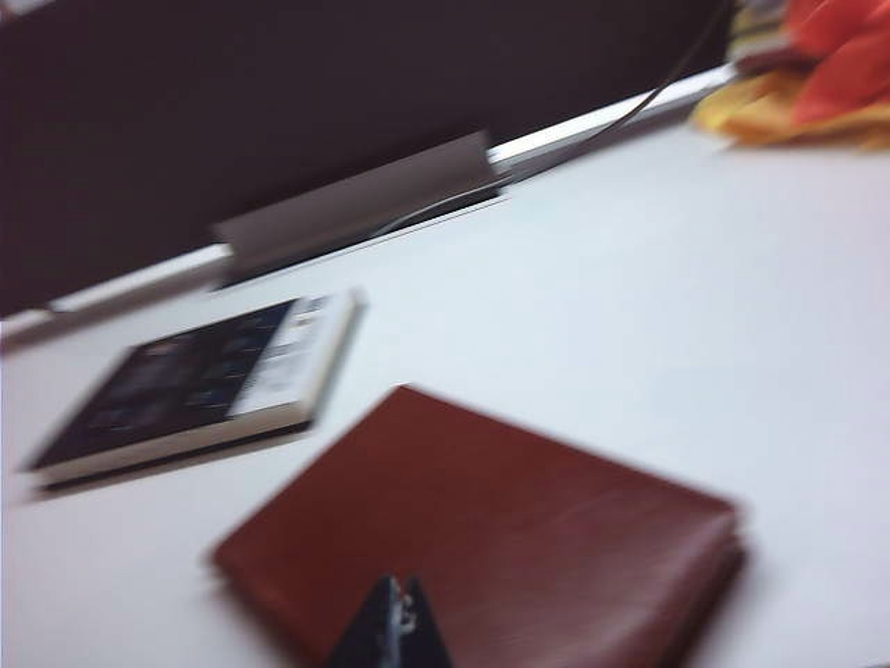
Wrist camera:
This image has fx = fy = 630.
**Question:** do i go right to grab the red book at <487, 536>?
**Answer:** Yep.

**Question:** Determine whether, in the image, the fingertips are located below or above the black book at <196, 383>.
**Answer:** Below.

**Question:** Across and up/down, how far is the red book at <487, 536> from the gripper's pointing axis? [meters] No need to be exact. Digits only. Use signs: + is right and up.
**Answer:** [0.02, -0.13]

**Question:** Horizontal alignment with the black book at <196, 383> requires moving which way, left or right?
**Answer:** left

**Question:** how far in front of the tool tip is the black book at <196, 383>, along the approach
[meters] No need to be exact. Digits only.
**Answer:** 0.34

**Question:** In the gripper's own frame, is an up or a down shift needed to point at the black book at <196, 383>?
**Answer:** down

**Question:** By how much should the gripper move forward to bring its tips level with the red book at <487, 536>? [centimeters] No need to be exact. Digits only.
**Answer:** 12

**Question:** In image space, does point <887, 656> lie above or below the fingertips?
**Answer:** Below.

